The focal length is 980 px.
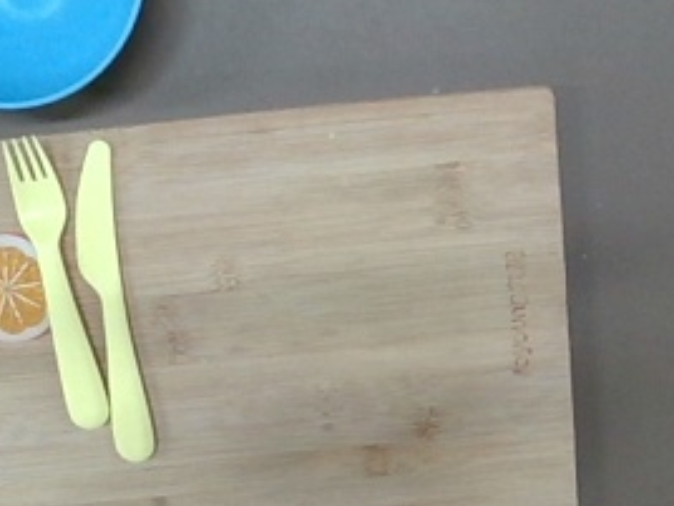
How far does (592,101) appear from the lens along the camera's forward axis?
0.51 meters

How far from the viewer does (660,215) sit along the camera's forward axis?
1.709 ft

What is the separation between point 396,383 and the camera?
1.729ft

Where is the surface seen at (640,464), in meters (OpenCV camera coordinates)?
(0.173, 0.120, 0.546)

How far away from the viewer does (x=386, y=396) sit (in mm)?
528

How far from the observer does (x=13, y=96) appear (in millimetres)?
475

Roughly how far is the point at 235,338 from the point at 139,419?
6.8 centimetres

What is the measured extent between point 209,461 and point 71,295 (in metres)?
0.12

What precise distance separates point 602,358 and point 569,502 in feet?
0.27

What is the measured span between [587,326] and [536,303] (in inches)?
1.47

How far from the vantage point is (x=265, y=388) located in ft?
1.74

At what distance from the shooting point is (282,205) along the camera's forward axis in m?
0.51

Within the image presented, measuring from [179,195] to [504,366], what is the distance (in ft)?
0.64

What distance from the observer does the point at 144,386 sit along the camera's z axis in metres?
0.53

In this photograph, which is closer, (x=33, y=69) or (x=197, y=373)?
(x=33, y=69)

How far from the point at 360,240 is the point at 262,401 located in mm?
103

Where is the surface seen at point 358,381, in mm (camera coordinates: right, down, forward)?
(12, 70, 527)

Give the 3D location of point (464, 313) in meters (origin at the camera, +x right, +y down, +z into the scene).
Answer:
(0.068, 0.032, 0.519)

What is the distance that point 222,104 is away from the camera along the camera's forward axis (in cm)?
51.6

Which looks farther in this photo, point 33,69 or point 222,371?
point 222,371
